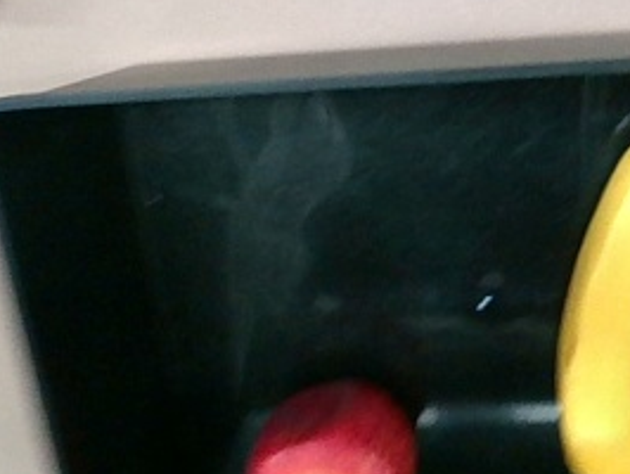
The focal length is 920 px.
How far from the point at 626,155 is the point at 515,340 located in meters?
0.100

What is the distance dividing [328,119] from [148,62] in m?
0.079

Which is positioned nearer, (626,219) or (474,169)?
(626,219)

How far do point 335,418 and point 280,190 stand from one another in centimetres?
9.9

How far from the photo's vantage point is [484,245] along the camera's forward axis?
0.390 m

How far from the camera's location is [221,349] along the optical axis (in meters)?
0.433

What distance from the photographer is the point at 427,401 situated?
425 millimetres

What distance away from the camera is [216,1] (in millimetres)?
373

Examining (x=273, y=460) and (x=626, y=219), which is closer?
(x=626, y=219)

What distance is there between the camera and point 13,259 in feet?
1.056

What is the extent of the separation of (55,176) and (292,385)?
0.151 metres

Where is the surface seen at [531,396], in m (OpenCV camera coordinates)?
(0.099, 0.073, 0.415)

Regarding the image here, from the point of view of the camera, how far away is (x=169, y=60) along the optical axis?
386mm

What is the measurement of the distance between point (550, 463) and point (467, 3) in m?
0.216

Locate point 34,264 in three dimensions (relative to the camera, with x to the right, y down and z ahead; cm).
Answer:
(-9.8, 0.9, 33.4)

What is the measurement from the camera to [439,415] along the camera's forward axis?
16.78 inches

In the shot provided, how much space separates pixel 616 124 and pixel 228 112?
0.160 m

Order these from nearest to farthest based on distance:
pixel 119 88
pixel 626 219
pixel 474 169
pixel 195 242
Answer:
1. pixel 119 88
2. pixel 626 219
3. pixel 474 169
4. pixel 195 242

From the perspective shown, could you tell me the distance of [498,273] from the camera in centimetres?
39.5

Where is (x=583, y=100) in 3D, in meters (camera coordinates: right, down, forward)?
(0.108, -0.055, 0.359)

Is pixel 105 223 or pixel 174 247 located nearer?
pixel 105 223

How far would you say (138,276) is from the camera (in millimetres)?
413

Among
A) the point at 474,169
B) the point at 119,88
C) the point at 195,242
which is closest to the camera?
the point at 119,88
